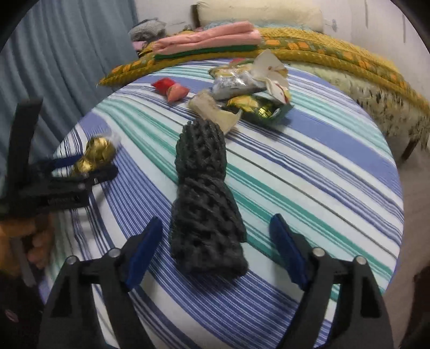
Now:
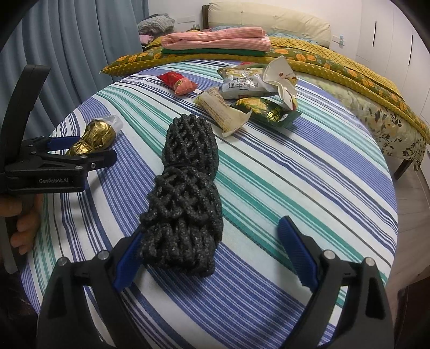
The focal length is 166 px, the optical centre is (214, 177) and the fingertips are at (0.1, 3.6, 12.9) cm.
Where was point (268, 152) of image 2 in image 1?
[262, 150]
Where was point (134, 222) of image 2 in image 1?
[138, 231]
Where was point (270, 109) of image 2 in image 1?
[261, 105]
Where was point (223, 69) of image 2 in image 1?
[213, 69]
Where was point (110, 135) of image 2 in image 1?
[110, 150]
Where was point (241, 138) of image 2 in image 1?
[234, 139]
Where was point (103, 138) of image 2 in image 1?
[103, 153]
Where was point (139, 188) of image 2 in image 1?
[140, 198]
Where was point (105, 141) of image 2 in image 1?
[106, 155]
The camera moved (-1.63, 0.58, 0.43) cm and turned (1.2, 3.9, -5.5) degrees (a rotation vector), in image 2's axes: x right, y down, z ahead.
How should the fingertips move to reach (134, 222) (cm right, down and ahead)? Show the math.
Match in image 1: (138, 231)
Lens distortion: too large to triangulate
Depth by eye ≈ 11.8 cm
Right of the camera ≈ -6.4 cm
Down from the camera ≈ 3.6 cm
From the fingertips = (right, down, depth) − fingertips = (-6.4, 3.6, 11.8) − (0.1, 3.6, 12.9) = (-6.5, 0.0, -1.1) cm
Would closing now pinch that exact spot? no
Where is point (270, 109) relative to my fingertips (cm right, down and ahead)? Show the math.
Match in image 1: (261, 105)
Lens distortion: large, but it mostly cancels out here
Corrected for the turn = (261, 105) rotated by (-1.2, -3.9, 5.5) degrees = (255, 114)
Parallax in x = 255 − 270 = -15 px
Pixels from centre = 255 − 214 = 41 px
Depth = (focal length × move right − pixels from centre × move ahead) / parallax = (166 × (-1.63) − 41 × 0.43) / (-15) = (-270.58 − 17.63) / (-15) = -288.21 / (-15) = 19.2 cm
Right of the camera ≈ 7.2 cm
Down from the camera ≈ -8.9 cm
From the fingertips = (right, down, depth) − fingertips = (7.2, -8.9, 19.2) − (0.1, 3.6, 12.9) = (7.1, -12.5, 6.3) cm
Would closing now pinch that exact spot? no
